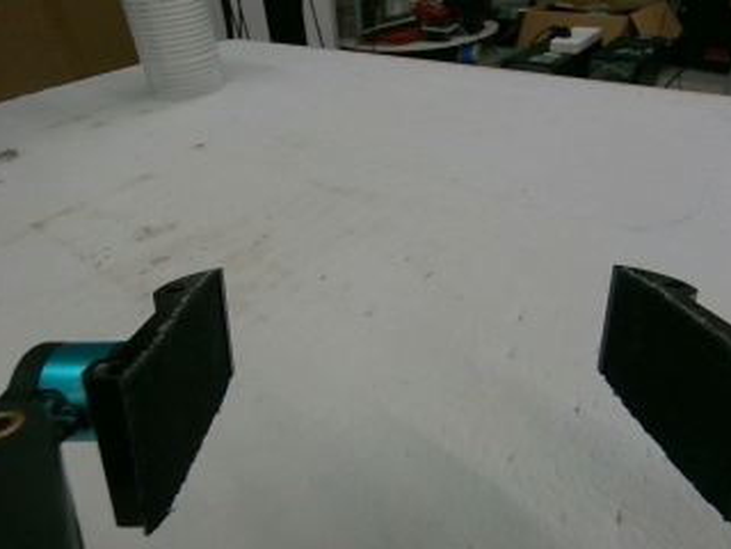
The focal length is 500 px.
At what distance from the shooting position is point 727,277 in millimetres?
191

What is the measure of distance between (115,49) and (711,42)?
239.6 cm

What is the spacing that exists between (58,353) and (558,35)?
1718mm

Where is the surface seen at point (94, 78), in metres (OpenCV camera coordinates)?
(-0.293, -0.211, 0.532)

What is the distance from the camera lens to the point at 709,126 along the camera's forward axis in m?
0.30

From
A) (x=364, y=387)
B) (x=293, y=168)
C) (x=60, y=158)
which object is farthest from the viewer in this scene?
(x=60, y=158)

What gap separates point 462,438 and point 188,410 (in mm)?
90

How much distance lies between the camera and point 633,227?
8.78 inches

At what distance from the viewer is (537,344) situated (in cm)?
17.2

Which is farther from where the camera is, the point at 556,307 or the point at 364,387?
the point at 556,307

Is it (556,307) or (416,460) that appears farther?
(556,307)

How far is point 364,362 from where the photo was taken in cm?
17.2

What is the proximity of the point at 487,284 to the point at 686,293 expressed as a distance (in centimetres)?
11.7

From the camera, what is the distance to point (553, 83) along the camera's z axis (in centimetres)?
39.0

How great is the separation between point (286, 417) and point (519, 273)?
4.34 inches

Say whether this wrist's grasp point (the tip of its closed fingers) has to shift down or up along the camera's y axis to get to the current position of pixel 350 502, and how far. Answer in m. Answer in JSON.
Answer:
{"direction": "down", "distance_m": 0.054}

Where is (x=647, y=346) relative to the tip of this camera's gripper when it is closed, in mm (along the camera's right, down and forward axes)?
(41, 6, -26)

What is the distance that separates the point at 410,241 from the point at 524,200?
0.220 feet

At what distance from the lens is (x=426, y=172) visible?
0.937 feet

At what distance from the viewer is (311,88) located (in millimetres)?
436

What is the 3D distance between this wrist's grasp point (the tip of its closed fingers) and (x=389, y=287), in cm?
9.2

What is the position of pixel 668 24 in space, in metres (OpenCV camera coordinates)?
(1.169, -0.967, 1.908)

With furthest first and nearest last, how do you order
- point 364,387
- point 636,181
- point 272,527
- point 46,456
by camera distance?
point 636,181 → point 364,387 → point 272,527 → point 46,456

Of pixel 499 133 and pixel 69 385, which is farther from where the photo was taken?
pixel 499 133

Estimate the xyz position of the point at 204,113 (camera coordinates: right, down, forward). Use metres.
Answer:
(-0.132, -0.132, 0.406)

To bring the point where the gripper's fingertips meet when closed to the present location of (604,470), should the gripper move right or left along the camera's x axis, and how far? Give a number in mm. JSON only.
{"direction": "right", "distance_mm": 56}

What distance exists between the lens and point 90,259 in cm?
24.1
